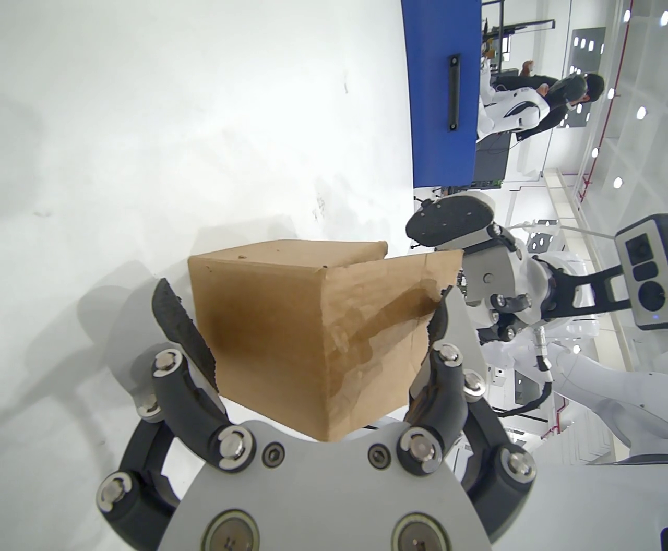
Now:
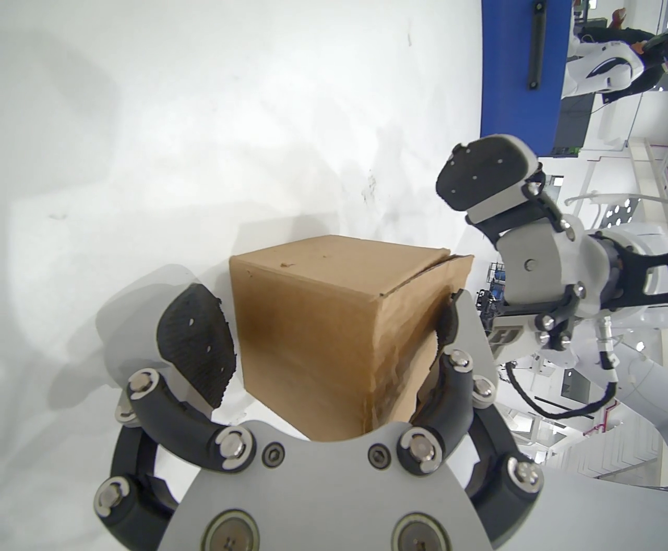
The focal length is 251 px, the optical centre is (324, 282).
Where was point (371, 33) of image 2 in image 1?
[311, 79]
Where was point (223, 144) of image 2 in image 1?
[184, 158]
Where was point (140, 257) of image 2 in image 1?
[103, 252]
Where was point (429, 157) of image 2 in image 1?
[369, 184]
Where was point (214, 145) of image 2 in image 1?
[176, 159]
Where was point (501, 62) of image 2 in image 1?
[425, 108]
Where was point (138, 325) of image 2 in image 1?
[98, 319]
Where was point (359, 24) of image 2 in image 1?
[301, 71]
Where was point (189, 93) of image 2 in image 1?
[155, 113]
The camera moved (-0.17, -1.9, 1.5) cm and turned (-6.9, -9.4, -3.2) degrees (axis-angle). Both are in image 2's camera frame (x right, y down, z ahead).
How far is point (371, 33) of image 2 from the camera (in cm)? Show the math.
In image 1: (311, 79)
Lens distortion: too large to triangulate
Depth by eye ≈ 16.1 cm
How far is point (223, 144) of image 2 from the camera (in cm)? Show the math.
In image 1: (184, 158)
Lens distortion: small
Corrected for the turn = (184, 158) rotated by (6.9, 9.4, 3.2) degrees = (234, 122)
Disparity in y = 122 - 144 = -22 px
Pixels from centre = 122 - 282 = -160 px
Depth = (focal length × move down - pixels from centre × move ahead) / disparity = (251 × (-1.9) - (-160) × 1.5) / (-22) = (-476.9 - (-240)) / (-22) = -236.9 / (-22) = 10.8 cm
